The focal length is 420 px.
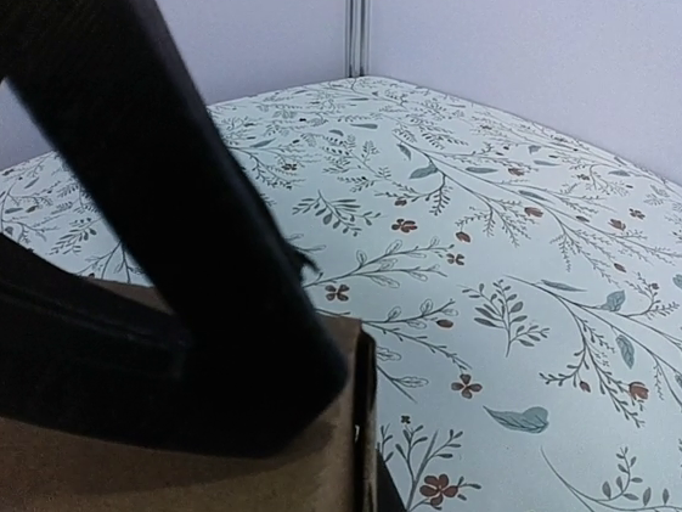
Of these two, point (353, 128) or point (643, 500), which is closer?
point (643, 500)

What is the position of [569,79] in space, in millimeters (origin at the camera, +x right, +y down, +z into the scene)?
(280, -216, 424)

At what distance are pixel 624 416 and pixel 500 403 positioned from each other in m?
0.061

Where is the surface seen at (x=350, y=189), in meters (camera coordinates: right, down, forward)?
(0.007, -0.051, 0.313)

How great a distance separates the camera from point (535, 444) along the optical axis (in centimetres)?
14.0

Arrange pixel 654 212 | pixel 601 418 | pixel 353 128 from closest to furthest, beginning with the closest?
pixel 601 418 < pixel 654 212 < pixel 353 128

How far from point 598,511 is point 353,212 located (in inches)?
9.06

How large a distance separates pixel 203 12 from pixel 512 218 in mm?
503

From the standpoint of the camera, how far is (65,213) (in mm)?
291

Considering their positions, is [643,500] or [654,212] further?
[654,212]

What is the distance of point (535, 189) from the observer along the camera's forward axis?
321 millimetres

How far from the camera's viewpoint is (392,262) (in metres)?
0.239

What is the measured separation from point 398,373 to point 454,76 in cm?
52.5

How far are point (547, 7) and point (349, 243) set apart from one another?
416mm

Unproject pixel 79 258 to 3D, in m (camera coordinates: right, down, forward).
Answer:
(-0.175, 0.002, 0.240)

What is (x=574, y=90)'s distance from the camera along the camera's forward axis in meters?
0.425

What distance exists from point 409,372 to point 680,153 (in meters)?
0.418

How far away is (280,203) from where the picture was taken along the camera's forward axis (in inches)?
11.63

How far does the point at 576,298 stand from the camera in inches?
8.25

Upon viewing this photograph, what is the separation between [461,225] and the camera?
27.2 centimetres

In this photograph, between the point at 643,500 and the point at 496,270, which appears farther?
the point at 496,270

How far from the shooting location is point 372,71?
69.5 centimetres

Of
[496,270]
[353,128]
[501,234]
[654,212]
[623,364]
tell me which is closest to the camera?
[623,364]
